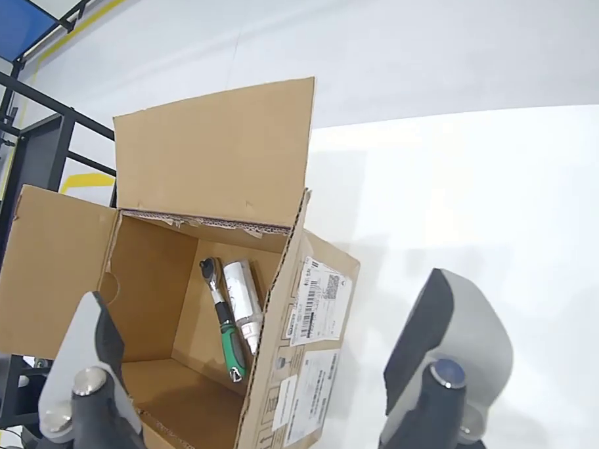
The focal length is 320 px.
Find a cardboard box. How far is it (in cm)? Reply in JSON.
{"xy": [210, 171], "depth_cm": 33.3}
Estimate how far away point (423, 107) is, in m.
1.002
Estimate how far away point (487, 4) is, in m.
0.940
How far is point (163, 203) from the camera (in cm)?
38.3
